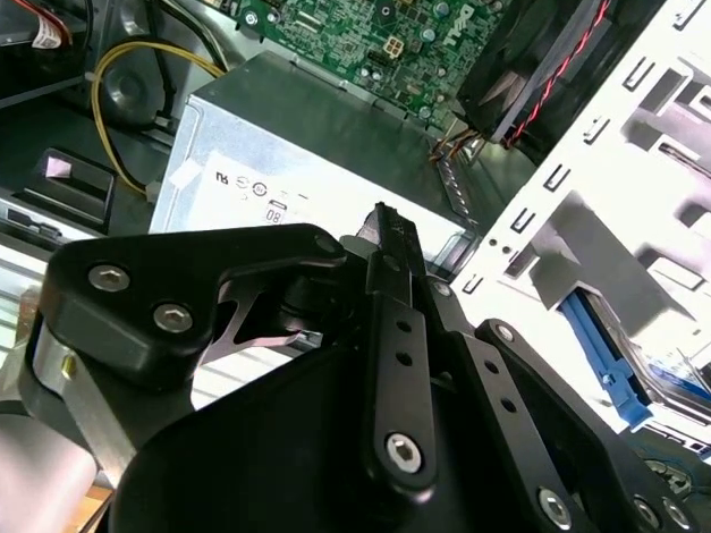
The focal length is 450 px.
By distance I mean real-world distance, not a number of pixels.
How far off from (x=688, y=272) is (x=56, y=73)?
19.72 inches

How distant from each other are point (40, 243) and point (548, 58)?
0.23 m

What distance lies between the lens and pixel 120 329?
70 millimetres

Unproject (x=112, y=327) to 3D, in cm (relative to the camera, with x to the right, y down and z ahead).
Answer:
(-3.8, 1.0, 7.1)

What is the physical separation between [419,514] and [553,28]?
0.19 metres

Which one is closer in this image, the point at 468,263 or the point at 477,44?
the point at 468,263

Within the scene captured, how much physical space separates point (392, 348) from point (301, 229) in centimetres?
4.6

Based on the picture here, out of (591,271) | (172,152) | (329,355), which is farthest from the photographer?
(591,271)

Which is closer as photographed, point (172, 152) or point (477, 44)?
point (172, 152)

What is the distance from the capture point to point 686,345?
44.4cm

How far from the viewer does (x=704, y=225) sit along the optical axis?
35.2 centimetres

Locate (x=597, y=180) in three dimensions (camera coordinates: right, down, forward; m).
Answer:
(0.190, -0.067, 0.350)

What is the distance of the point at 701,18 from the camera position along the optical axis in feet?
0.48

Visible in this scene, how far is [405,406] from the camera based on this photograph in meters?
0.07

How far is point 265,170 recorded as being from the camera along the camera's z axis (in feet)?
0.64

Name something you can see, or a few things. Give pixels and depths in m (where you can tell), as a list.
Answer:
- blue strip (607, 357): 0.307 m
- fan (539, 62): 0.178 m
- yellow cable (98, 101)

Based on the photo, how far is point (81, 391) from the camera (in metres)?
0.07

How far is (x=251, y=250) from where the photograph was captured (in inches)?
4.01
